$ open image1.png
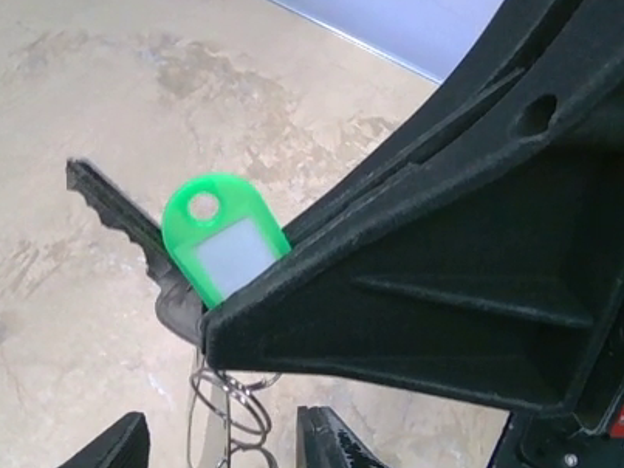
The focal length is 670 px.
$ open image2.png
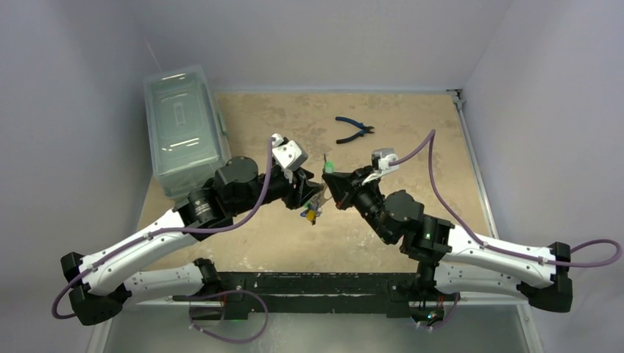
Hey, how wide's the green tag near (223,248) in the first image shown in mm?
23
